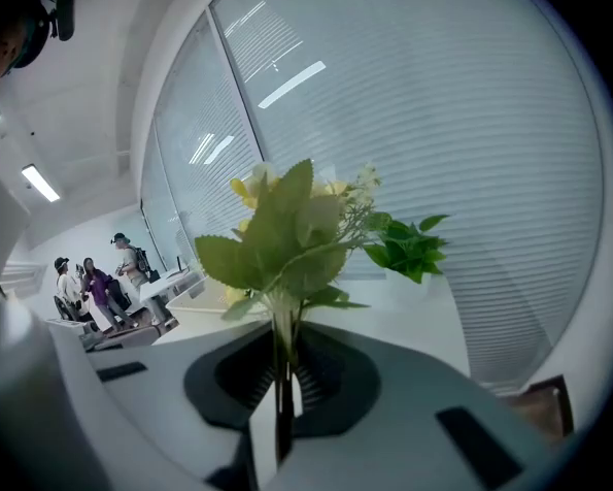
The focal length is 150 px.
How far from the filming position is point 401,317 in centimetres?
28.8

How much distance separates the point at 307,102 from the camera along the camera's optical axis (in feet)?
1.137

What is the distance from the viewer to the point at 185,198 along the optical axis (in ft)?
2.947

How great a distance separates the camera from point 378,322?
0.299m

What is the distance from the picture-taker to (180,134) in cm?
67.7

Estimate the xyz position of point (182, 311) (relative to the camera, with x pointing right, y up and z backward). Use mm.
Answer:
(-278, -151, -276)

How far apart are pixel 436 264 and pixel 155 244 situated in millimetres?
4272

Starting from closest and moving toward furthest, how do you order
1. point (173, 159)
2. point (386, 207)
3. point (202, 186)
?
point (386, 207), point (202, 186), point (173, 159)

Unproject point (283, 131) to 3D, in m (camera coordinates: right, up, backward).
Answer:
(-0.064, 0.353, -0.415)

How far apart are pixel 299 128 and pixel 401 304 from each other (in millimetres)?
535

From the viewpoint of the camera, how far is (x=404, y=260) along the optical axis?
0.301 metres

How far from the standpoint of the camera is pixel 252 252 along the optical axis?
3.62 inches

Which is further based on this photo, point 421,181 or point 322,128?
point 322,128

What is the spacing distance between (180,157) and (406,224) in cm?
126.3

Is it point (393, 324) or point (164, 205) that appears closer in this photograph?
point (393, 324)

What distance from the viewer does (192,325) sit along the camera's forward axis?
29.3 cm

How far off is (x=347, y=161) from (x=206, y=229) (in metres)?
0.912

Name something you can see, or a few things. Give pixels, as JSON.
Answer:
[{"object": "flower stems", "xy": [279, 369]}]
